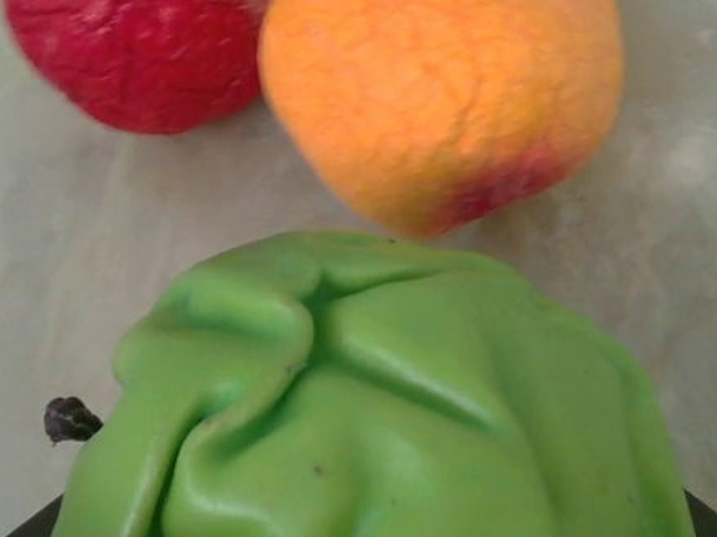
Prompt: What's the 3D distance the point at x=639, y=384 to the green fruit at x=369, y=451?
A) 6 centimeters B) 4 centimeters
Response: B

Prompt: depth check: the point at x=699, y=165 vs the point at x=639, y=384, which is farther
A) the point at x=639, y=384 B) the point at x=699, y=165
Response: B

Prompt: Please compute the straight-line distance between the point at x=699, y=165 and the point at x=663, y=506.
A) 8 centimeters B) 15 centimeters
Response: A

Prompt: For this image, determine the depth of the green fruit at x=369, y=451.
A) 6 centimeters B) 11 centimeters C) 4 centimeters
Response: A

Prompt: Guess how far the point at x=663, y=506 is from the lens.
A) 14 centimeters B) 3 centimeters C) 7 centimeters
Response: C

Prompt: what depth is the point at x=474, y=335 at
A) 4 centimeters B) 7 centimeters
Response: B

